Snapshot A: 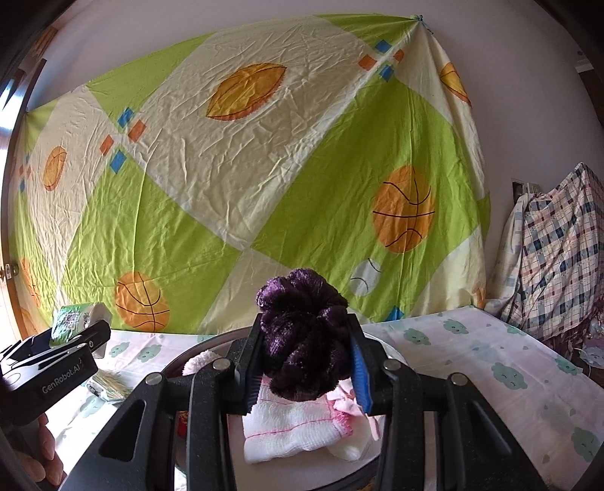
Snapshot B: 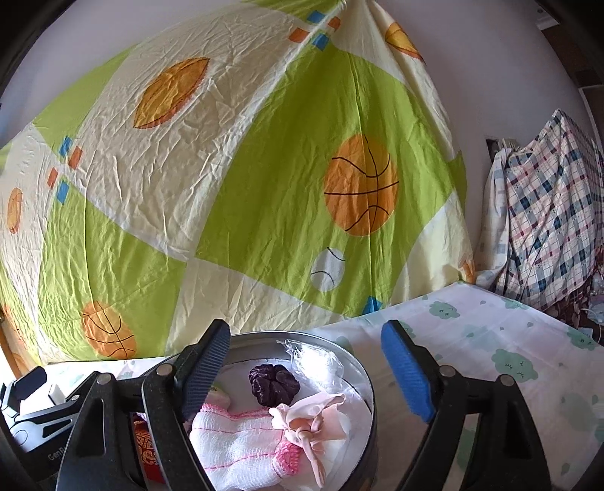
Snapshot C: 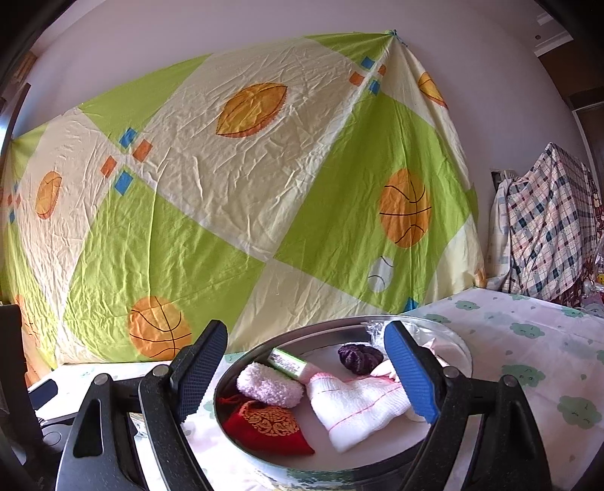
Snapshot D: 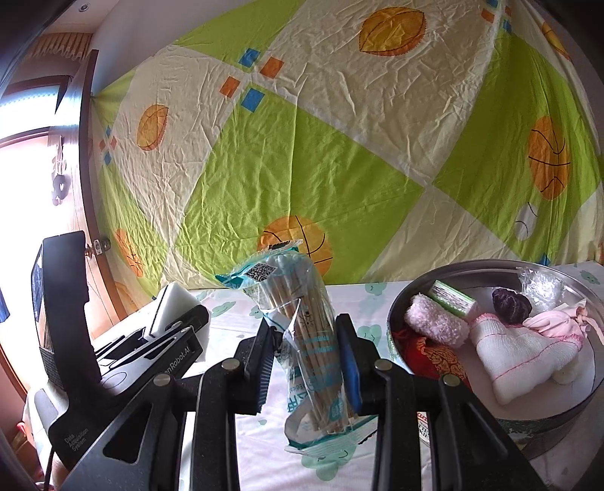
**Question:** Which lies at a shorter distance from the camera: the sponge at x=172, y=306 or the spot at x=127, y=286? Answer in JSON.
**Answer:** {"estimate": "sponge at x=172, y=306"}

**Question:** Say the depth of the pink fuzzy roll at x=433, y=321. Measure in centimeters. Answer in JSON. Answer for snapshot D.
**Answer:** {"estimate_cm": 18.6}

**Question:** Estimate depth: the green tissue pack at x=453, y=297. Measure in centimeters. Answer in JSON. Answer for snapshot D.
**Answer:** {"estimate_cm": 22.4}

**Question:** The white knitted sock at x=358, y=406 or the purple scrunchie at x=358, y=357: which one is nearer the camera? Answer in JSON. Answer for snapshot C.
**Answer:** {"estimate": "white knitted sock"}

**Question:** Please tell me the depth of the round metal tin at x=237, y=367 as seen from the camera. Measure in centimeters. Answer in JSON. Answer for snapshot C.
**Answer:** {"estimate_cm": 25.2}

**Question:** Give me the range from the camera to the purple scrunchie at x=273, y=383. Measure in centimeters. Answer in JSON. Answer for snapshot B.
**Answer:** {"estimate_cm": 22.2}

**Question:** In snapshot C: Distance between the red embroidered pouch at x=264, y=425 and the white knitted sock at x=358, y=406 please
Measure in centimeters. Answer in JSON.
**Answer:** {"estimate_cm": 8.5}

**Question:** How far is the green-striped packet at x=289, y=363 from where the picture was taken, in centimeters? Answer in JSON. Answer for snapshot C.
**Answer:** {"estimate_cm": 26.7}

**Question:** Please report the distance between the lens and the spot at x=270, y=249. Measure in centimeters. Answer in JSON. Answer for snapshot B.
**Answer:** {"estimate_cm": 36.4}

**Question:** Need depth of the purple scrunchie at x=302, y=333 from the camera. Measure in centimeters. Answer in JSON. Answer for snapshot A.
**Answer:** {"estimate_cm": 9.5}

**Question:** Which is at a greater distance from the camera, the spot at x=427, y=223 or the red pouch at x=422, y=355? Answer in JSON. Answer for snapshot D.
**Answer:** {"estimate": "spot at x=427, y=223"}

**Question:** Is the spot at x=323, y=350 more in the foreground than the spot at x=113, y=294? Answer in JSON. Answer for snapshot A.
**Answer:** {"estimate": true}

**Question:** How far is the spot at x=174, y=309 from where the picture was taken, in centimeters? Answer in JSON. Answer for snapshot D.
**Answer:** {"estimate_cm": 17.0}

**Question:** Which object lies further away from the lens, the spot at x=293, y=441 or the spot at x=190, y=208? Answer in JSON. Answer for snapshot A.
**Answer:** {"estimate": "spot at x=190, y=208"}

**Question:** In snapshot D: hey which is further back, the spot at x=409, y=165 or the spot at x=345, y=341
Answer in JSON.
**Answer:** {"estimate": "spot at x=409, y=165"}

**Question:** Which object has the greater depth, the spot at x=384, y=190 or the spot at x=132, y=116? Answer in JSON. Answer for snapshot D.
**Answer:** {"estimate": "spot at x=132, y=116"}

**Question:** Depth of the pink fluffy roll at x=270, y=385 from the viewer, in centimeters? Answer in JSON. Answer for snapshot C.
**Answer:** {"estimate_cm": 21.2}

